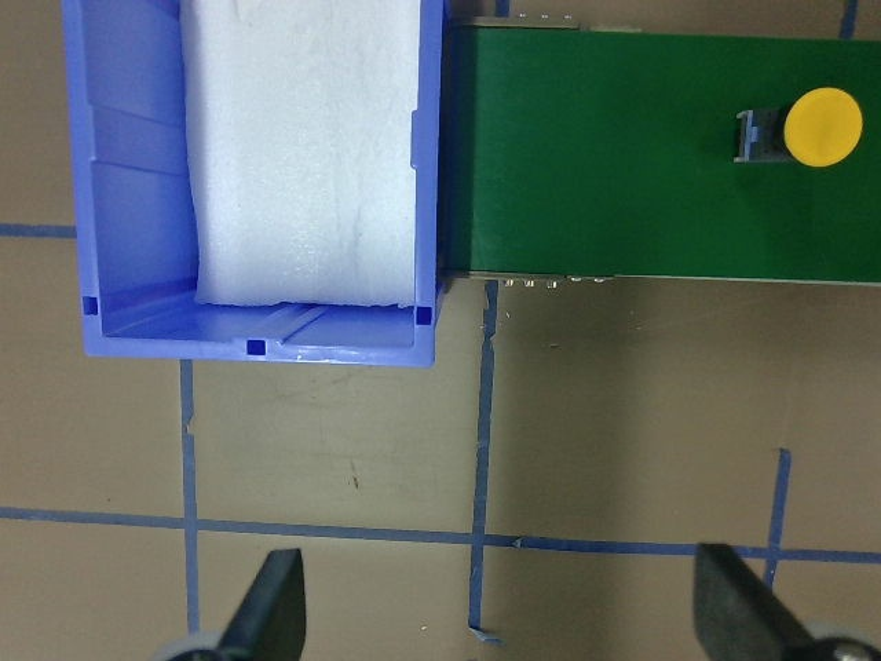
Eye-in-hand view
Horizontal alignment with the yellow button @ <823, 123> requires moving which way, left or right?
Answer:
right
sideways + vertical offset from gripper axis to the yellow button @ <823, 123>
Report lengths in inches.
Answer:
right by 7.2 in, then up by 5.7 in
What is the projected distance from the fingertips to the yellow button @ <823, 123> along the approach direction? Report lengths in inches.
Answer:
7.3 in
